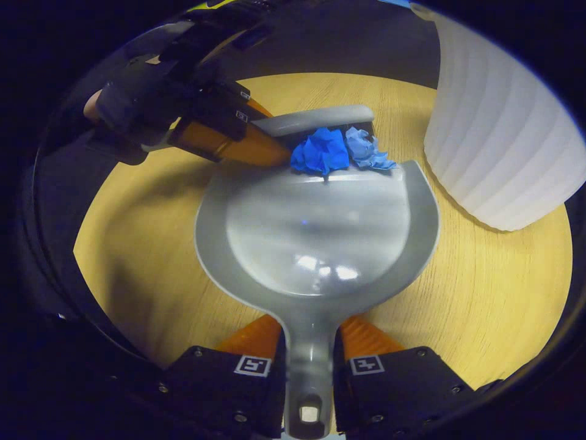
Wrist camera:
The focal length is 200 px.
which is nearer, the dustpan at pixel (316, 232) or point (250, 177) the dustpan at pixel (316, 232)
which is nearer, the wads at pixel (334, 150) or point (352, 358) point (352, 358)
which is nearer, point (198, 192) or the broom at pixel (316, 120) the broom at pixel (316, 120)
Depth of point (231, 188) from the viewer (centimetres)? roughly 18.7 cm
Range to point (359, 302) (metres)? roughly 0.117 m
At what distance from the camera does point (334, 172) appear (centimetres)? roughly 18.3 cm
